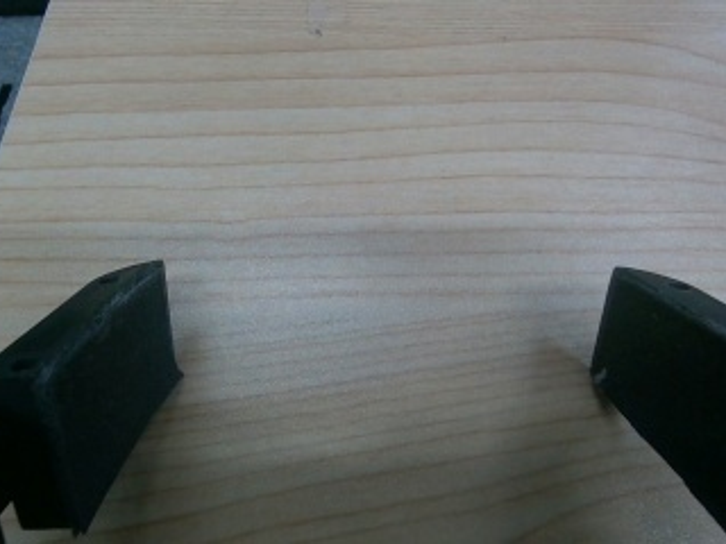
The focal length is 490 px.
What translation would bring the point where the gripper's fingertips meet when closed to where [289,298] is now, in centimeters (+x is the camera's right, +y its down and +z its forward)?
(-2.2, -0.1, 0.9)

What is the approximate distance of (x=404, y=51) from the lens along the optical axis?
0.528ft

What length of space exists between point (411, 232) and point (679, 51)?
0.11m

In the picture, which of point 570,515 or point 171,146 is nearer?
point 570,515

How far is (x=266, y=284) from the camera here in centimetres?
12.4

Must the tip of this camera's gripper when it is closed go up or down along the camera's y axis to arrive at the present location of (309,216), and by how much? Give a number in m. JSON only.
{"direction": "up", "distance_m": 0.023}

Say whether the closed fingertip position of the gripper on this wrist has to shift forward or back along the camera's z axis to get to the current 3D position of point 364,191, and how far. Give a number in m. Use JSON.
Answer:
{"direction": "forward", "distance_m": 0.024}

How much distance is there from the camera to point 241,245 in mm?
128

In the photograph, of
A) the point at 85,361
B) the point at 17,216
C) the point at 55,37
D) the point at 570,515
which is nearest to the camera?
the point at 85,361

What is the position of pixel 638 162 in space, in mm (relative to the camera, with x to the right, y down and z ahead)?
(81, -32, 148)

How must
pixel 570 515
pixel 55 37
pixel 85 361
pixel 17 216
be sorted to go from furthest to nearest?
1. pixel 55 37
2. pixel 17 216
3. pixel 570 515
4. pixel 85 361

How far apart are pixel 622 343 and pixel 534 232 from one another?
0.05 metres

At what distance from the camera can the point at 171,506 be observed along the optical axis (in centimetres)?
10.1

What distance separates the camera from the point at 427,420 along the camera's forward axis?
0.11m

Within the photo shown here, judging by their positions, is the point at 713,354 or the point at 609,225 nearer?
the point at 713,354

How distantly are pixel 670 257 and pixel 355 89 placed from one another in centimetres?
10.2

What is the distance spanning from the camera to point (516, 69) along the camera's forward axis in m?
0.16

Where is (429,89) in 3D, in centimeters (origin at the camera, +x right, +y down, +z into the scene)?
(2.1, -5.7, 15.5)

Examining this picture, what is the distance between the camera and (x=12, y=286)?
0.387 ft

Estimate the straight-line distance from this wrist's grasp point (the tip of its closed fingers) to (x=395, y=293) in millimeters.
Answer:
12

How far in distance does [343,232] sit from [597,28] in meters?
0.12

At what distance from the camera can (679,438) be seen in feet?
0.26

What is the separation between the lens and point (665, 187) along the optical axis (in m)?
0.14

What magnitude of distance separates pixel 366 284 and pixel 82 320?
7.0cm

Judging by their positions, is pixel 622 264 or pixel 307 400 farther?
pixel 622 264

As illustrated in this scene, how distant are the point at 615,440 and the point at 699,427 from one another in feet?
0.13

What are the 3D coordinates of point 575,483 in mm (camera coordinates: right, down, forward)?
(46, 46, 109)
